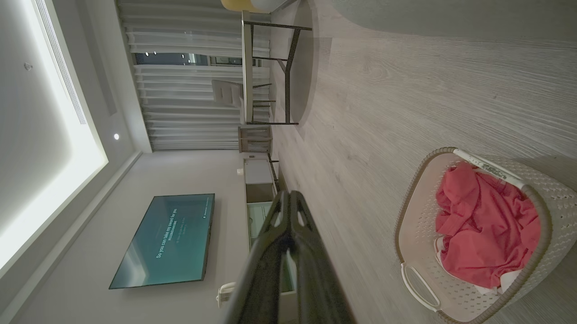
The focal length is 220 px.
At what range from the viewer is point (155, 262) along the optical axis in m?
2.219

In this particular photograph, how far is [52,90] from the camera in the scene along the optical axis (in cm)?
264.3

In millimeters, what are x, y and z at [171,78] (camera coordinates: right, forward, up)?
(-2020, 3869, 1448)

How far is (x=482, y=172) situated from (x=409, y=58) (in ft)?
1.340

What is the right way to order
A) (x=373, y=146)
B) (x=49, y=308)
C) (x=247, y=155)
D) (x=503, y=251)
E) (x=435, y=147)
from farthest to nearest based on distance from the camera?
(x=247, y=155) > (x=49, y=308) > (x=373, y=146) > (x=435, y=147) > (x=503, y=251)

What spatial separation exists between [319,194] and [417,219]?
1.016 metres

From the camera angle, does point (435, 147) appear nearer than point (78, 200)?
Yes

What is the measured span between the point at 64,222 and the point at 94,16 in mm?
2930

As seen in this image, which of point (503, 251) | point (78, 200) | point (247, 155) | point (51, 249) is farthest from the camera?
point (247, 155)

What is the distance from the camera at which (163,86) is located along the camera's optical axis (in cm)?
389.8

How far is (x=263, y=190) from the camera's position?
2.594 m

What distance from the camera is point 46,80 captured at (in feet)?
8.339

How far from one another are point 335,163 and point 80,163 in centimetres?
369.2

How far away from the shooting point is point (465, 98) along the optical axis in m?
0.492

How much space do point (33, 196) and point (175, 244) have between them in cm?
169.5

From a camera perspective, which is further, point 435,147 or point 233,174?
point 233,174

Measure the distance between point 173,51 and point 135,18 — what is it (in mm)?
668

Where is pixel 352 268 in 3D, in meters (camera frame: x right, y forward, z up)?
(0.318, 1.086, -0.525)

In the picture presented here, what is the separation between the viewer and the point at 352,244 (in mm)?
1072

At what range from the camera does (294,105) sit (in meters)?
2.115

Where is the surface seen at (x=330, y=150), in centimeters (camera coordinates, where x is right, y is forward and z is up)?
(24.8, 129.8, 6.2)

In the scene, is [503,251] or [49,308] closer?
[503,251]

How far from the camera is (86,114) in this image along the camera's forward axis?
3.056 meters
